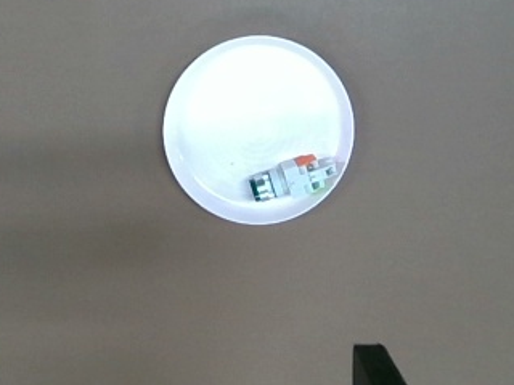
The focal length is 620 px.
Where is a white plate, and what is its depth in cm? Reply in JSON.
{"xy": [259, 101], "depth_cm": 61.1}
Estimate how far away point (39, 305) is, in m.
0.65
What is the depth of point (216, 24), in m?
0.61
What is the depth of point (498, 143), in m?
0.62
